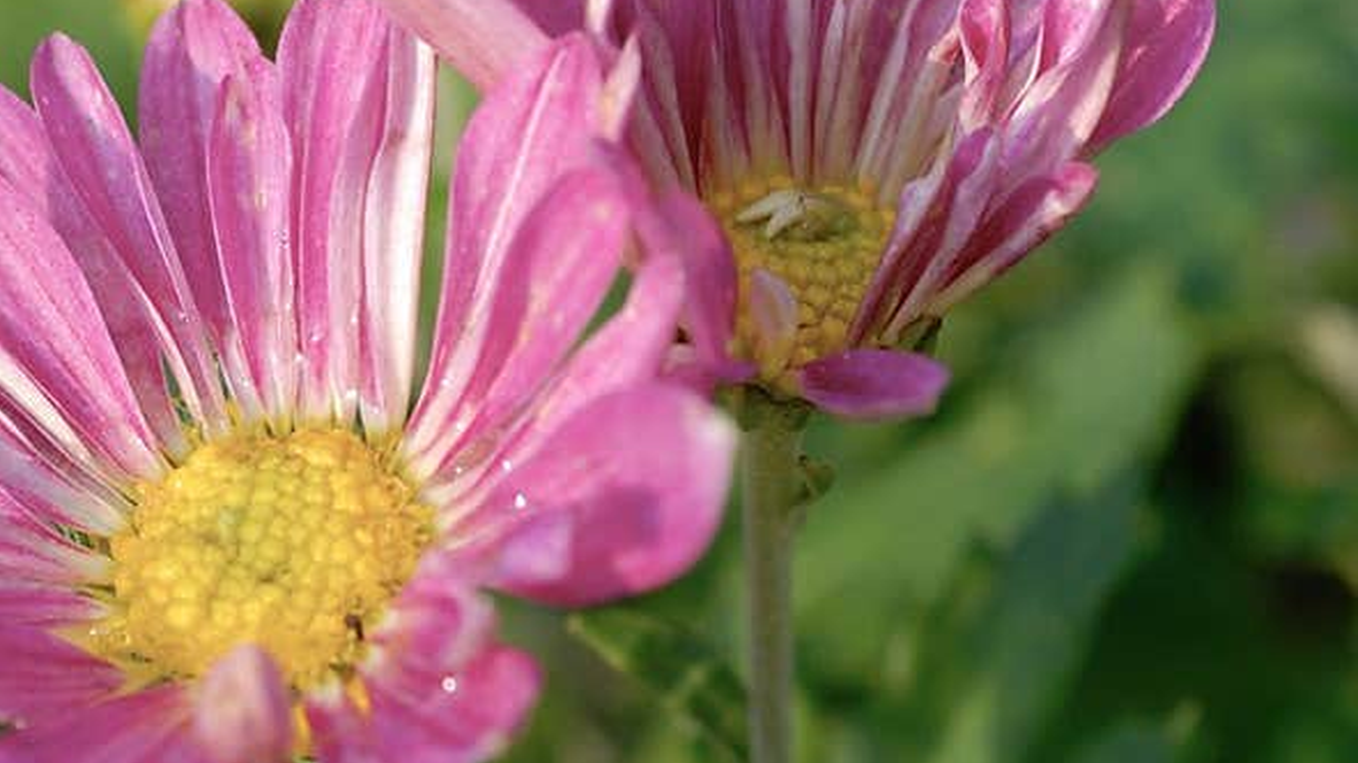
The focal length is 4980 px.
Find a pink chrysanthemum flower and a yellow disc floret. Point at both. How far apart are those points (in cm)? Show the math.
Pink chrysanthemum flower: at (201, 442), depth ≈ 23.1 cm
Yellow disc floret: at (263, 555), depth ≈ 22.4 cm
Gap across the image ≈ 0.6 cm
Depth gap = 23.1 - 22.4 = 0.7 cm
Total distance = √(gap across the image² + depth gap²) = √(0.6² + 0.7²) = 0.9 cm
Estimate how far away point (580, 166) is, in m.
0.205
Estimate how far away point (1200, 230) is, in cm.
30.6
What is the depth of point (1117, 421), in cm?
28.4
